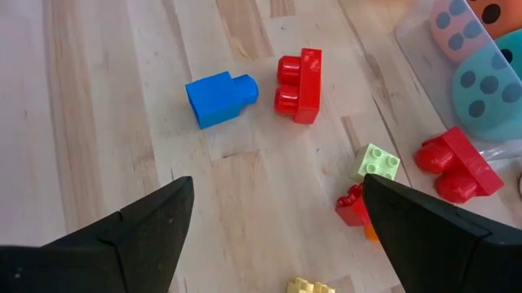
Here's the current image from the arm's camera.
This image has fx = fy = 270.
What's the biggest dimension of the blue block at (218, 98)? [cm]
around 6.0 cm

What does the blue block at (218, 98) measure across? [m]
around 0.041 m

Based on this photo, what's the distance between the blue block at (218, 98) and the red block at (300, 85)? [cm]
around 7.2 cm

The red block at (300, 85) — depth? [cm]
around 23.2 cm

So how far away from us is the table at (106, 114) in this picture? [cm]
around 23.2 cm

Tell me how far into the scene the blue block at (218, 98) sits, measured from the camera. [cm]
around 21.7 cm

